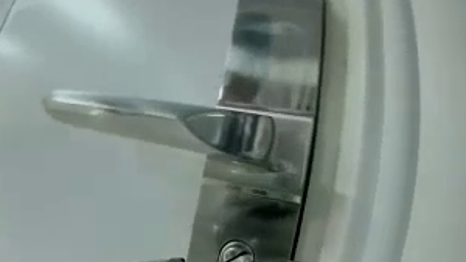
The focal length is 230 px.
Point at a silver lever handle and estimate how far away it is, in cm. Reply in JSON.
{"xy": [241, 137], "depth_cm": 9.4}
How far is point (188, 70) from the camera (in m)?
0.178
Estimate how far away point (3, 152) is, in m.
0.234
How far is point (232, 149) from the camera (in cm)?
9.4
